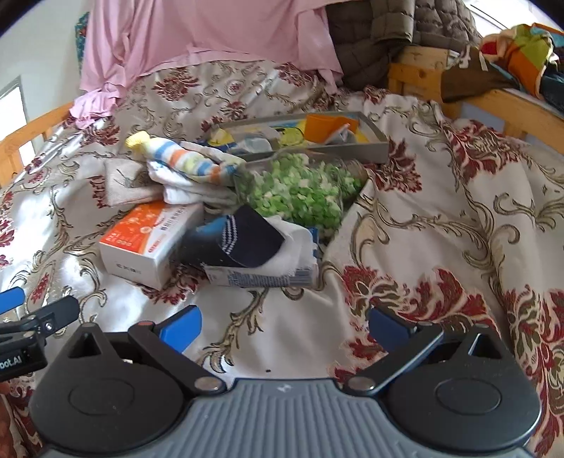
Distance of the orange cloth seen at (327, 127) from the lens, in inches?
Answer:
15.1 in
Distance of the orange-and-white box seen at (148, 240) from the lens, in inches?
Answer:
9.7 in
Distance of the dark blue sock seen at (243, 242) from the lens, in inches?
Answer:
9.5 in
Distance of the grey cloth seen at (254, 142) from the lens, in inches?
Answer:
16.4 in
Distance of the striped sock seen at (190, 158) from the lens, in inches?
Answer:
11.7 in
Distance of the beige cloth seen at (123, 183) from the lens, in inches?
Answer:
10.5 in
